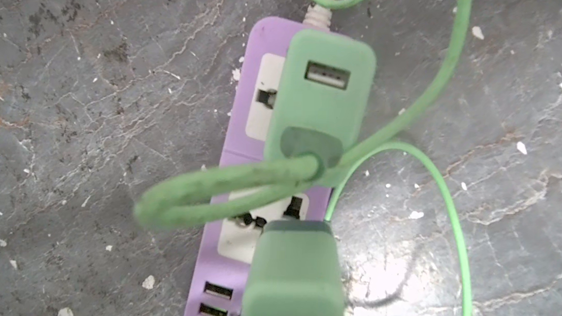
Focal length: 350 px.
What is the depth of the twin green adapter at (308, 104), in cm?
9.8
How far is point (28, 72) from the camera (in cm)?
18.2
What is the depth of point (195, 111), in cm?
17.8
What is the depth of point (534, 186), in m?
0.17
